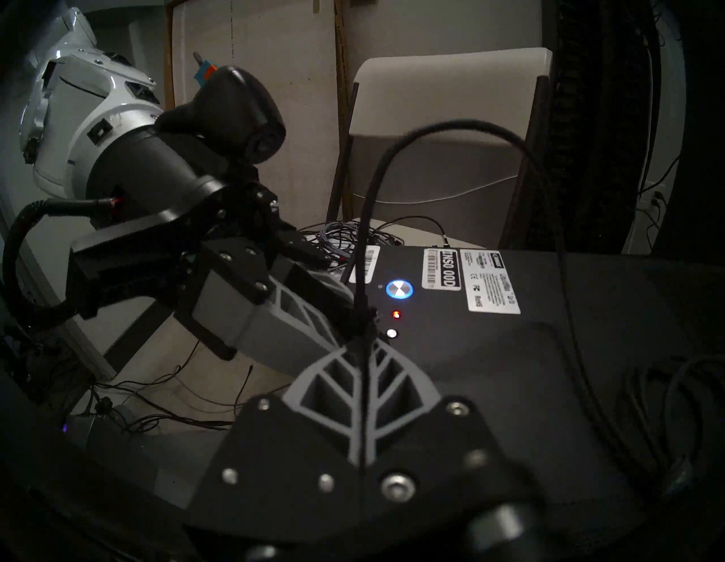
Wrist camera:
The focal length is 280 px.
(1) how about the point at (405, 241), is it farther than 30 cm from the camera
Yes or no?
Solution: Yes.
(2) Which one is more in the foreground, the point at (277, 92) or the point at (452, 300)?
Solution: The point at (452, 300).
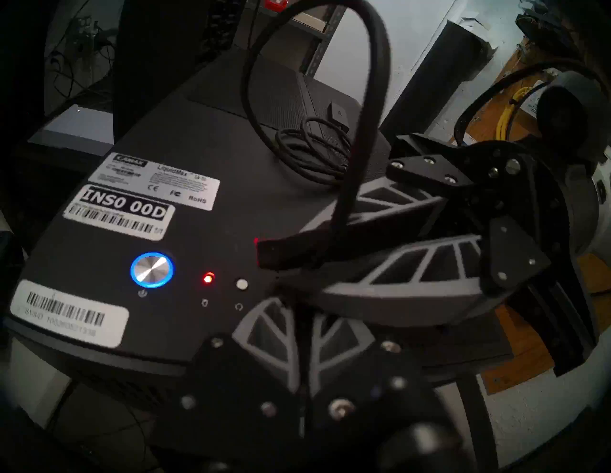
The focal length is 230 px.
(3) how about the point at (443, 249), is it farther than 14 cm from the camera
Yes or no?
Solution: No.
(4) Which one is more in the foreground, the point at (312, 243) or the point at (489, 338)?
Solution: The point at (312, 243).
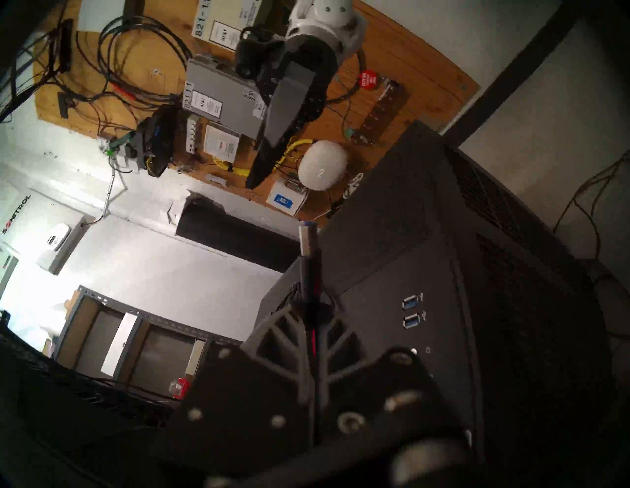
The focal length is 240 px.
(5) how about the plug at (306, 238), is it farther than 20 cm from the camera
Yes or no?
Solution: No.
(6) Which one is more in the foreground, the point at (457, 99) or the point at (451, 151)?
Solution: The point at (451, 151).
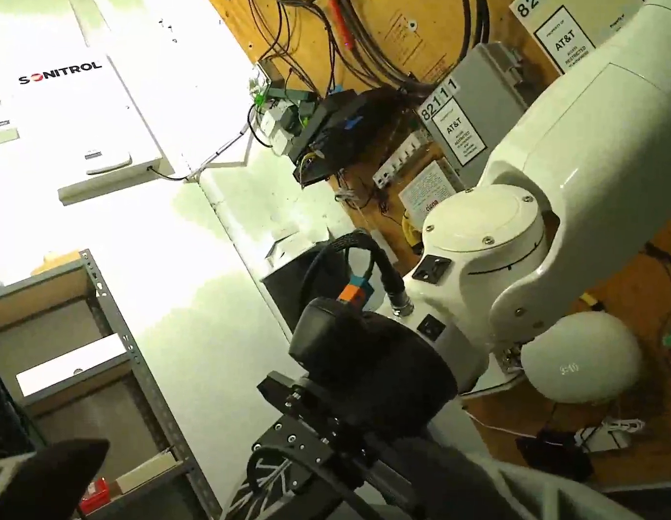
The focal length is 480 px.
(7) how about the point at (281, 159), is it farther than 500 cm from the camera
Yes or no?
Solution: No.
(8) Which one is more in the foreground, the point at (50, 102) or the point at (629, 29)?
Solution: The point at (629, 29).
